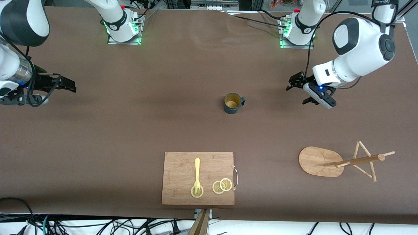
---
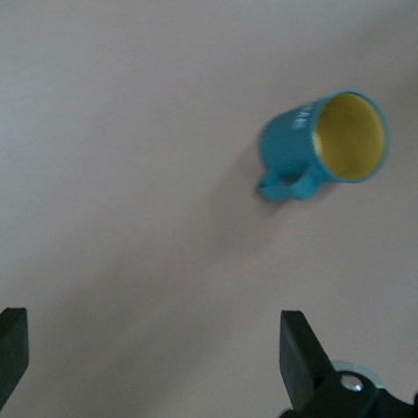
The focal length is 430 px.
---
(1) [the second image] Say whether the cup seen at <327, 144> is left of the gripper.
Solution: No.
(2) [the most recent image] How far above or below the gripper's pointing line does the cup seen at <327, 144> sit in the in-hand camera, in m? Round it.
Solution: 0.05 meters up.
